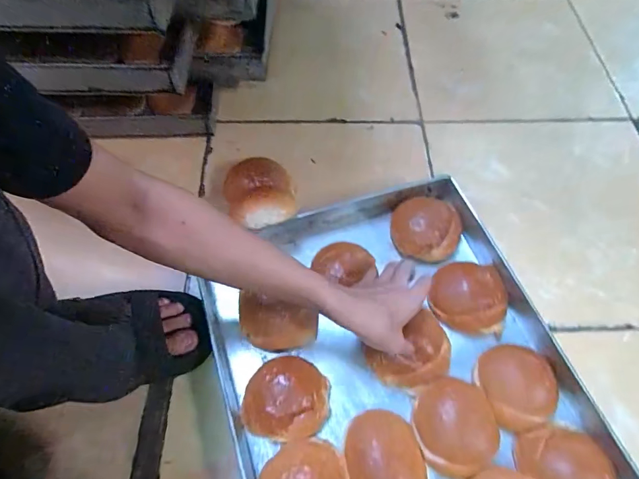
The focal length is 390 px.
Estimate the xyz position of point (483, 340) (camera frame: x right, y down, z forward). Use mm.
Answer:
(228, 140, 537)

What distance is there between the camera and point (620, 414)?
52.0 cm

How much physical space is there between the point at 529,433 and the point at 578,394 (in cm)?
9.0

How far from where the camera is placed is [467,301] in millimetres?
523

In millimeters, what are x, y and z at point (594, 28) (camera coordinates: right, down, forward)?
(599, -459, 842)

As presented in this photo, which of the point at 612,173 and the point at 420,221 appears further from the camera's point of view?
the point at 612,173

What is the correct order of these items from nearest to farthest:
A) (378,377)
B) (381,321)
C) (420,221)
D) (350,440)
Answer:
1. (381,321)
2. (350,440)
3. (378,377)
4. (420,221)

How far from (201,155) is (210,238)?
394mm

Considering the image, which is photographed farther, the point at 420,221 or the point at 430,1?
the point at 430,1

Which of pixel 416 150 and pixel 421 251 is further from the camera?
pixel 416 150

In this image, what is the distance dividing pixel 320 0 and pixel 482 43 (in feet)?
1.21

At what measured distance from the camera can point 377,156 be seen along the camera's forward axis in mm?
684

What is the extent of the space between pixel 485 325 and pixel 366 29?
25.75 inches

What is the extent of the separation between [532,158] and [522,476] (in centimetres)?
50.4

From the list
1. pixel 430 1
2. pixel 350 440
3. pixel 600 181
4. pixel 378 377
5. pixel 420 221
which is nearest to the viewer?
pixel 350 440

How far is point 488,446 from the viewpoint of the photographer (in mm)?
458

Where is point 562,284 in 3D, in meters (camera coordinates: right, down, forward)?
(0.361, 0.066, 0.574)

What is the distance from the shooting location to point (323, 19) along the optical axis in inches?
33.09

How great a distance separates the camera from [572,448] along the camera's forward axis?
0.45 metres

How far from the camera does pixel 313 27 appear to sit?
2.738 feet

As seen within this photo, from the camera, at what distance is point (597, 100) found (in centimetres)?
73.0

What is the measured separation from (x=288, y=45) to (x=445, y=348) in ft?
2.24

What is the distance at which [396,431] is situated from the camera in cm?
46.2
